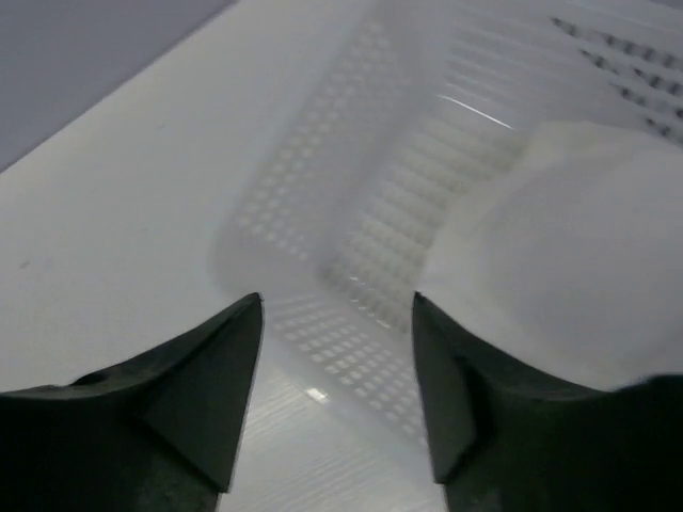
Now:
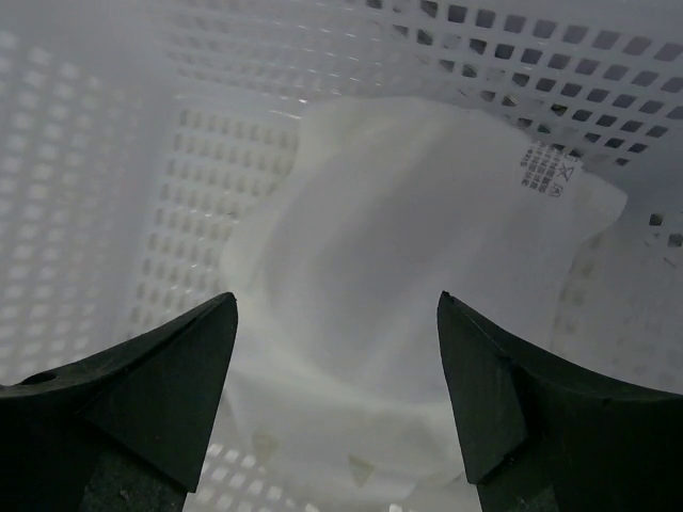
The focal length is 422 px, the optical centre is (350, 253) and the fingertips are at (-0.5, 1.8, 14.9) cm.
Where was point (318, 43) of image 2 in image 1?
[566, 72]
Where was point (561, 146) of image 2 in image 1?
out of view
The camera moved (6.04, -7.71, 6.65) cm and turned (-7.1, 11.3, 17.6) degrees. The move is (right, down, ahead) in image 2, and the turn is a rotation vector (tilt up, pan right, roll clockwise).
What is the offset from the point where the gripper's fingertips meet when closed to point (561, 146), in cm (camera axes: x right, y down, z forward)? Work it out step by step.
Same point in image 1: out of view, so can't triangulate
Estimated depth ≈ 22.0 cm
Right of the camera ≈ 11.2 cm
Down from the camera ≈ -5.7 cm
Offset = (right, down, depth) - fingertips = (11.2, -5.7, 22.0) - (-0.5, 1.8, 14.9) = (11.7, -7.5, 7.1) cm
Is that point where the fingertips would close? no
